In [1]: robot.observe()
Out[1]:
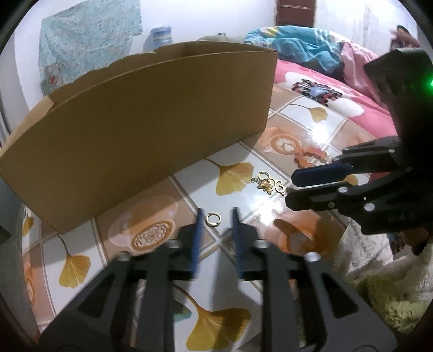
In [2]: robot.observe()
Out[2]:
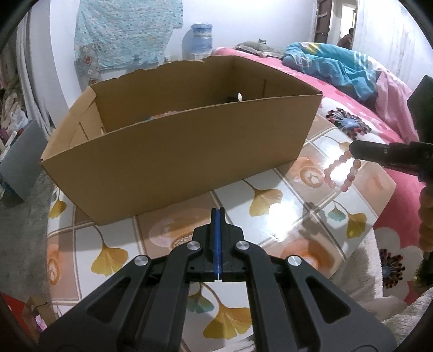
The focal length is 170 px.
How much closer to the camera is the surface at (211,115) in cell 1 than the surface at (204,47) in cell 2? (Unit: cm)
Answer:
139.7 centimeters
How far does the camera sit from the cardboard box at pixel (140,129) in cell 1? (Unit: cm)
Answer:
11.4 centimeters
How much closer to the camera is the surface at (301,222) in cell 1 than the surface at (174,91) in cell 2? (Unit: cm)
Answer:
16.0 centimeters
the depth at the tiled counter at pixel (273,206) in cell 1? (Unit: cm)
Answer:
14.6 centimeters
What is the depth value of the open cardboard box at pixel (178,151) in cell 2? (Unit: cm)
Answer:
13.3 centimeters
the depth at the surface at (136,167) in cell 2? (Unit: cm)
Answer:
12.5 centimeters
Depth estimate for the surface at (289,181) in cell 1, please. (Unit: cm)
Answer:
16.5 centimeters
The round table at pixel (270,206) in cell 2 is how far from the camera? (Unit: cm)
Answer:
18.7 centimeters
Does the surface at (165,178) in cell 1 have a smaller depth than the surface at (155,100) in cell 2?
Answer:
yes
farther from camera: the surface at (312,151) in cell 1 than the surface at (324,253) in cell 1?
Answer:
yes
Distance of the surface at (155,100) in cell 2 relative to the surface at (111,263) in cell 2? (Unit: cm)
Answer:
28.4 centimeters
